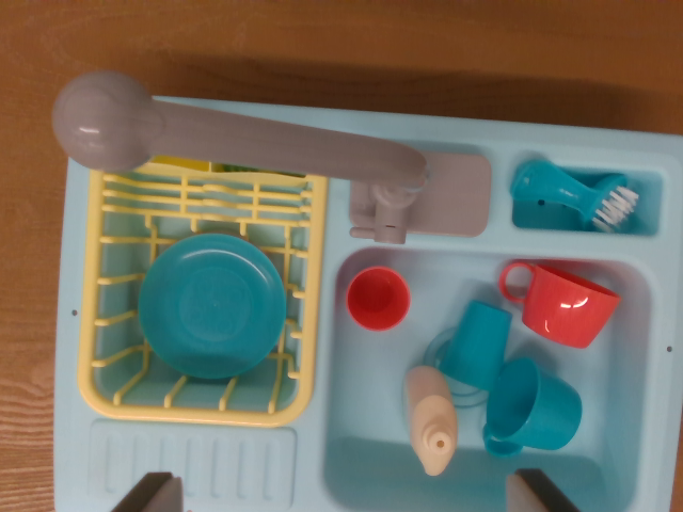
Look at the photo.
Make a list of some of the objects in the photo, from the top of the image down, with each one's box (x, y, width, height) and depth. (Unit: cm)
1. gray toy faucet: [52, 71, 377, 172], 20.8 cm
2. toy sink: [54, 100, 629, 412], 44.5 cm
3. yellow dish rack: [75, 157, 253, 270], 43.0 cm
4. teal scrub brush: [511, 160, 127, 73], 41.4 cm
5. teal plate: [139, 234, 147, 145], 44.3 cm
6. red cup: [498, 262, 122, 86], 42.1 cm
7. red cup: [347, 267, 64, 64], 46.3 cm
8. teal cup: [439, 301, 73, 90], 43.3 cm
9. teal cup: [483, 358, 99, 99], 43.6 cm
10. beige bottle: [404, 366, 54, 110], 38.1 cm

